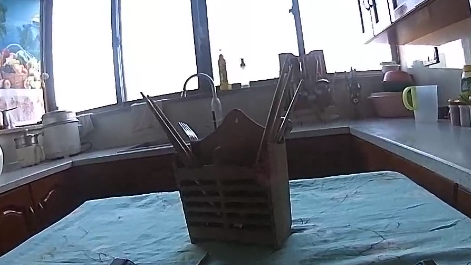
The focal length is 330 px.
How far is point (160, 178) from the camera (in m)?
1.490
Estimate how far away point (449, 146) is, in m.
0.689
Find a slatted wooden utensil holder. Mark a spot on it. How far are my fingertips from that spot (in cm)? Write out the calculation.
Where the fingertips would meet: pixel (274, 255), depth ≈ 12.9 cm
Slatted wooden utensil holder: pixel (231, 203), depth ≈ 42.9 cm
Forward = object depth - fingertip depth = 42.9 - 12.9 = 30.0 cm
Right of the fingertips ≈ -5.5 cm
Down from the fingertips ≈ 1.3 cm
Total distance = √(forward² + right² + down²) = √(30.0² + (-5.5)² + 1.3²) = 30.5 cm
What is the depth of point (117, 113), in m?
1.994
